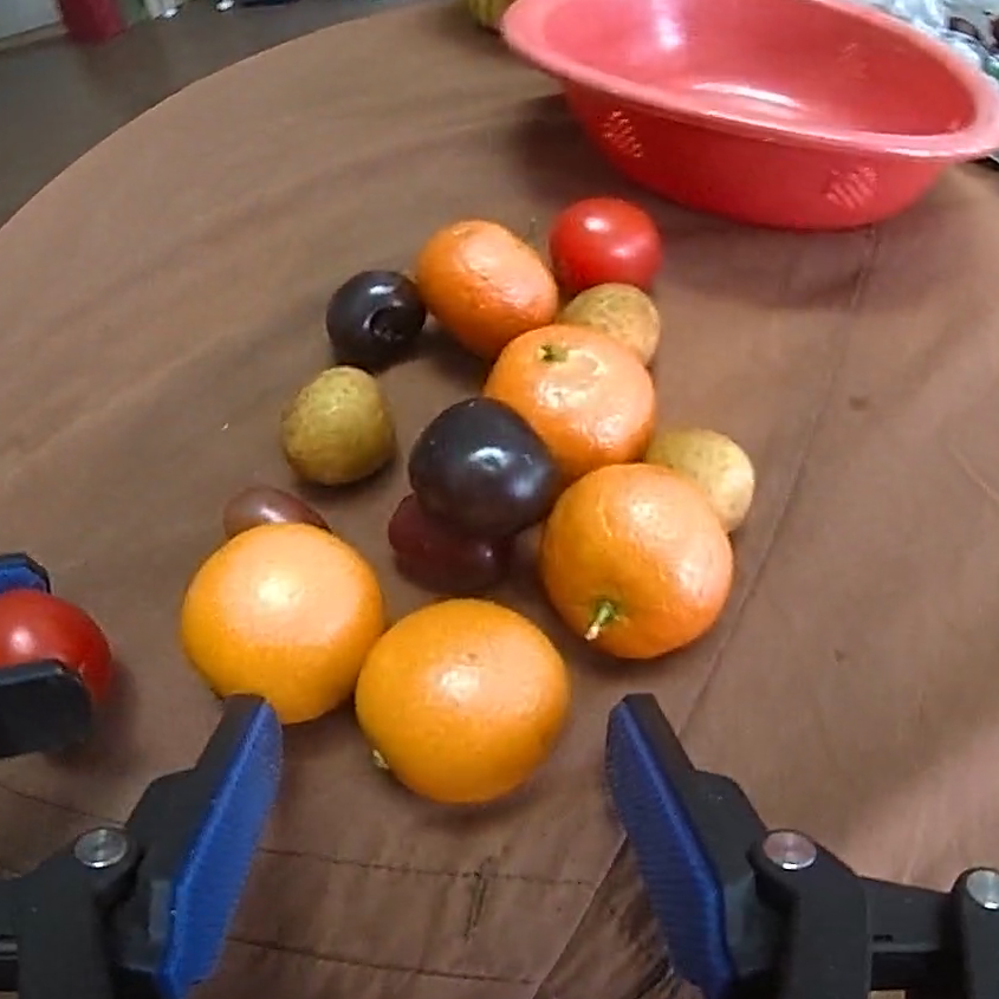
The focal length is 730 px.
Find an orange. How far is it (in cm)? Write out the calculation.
Position in the image: (466, 688)
Opposite edges: (391, 772), (535, 627)
Apparent size = sqrt((535 - 391)^2 + (772 - 627)^2) = 204 px
Physical size ≈ 3.5 cm
Distance from the camera = focal length * physical size / apparent size = 730 * 3.5 / 204 = 12.5 cm
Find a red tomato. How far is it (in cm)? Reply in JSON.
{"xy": [597, 240], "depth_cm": 18.6}
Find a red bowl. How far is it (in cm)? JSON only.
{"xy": [761, 102], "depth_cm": 26.7}
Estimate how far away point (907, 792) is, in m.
0.117
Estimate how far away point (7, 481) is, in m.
0.198
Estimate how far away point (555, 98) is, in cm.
28.8
